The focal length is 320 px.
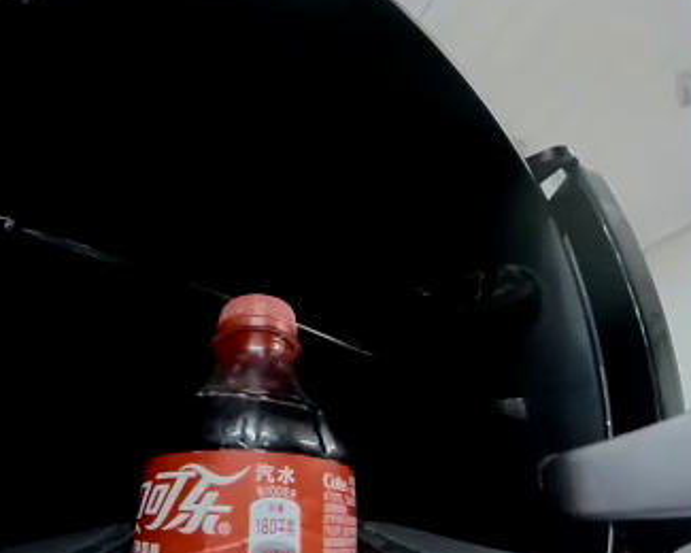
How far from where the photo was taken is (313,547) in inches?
2.84

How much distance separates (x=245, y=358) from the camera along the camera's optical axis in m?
0.10

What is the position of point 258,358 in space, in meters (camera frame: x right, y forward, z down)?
(-0.029, 0.107, 0.028)

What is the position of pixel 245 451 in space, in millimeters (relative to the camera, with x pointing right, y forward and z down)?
(-27, 82, 52)

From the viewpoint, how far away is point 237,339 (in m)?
0.11

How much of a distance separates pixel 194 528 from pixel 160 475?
20mm

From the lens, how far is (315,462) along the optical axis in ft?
0.29

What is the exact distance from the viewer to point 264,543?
6.7 cm

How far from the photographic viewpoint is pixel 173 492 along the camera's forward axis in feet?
0.23

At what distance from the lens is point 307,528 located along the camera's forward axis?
0.07 m

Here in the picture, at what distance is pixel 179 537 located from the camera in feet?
0.20

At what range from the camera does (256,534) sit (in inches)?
2.65

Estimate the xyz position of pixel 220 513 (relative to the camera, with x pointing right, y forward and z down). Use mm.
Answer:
(-31, 68, 66)
